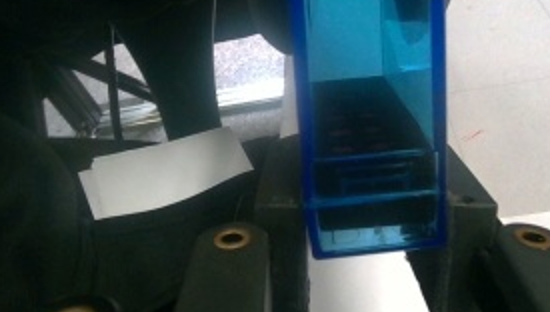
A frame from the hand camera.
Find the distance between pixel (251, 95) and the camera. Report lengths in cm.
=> Approx. 141.0 centimetres.
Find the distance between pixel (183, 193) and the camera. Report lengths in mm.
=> Approx. 305 millimetres.
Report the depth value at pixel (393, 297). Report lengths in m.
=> Approx. 0.195 metres.
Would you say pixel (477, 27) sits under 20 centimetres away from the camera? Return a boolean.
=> False
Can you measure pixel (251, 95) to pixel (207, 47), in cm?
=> Approx. 98.9 centimetres.
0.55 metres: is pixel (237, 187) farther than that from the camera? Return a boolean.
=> False
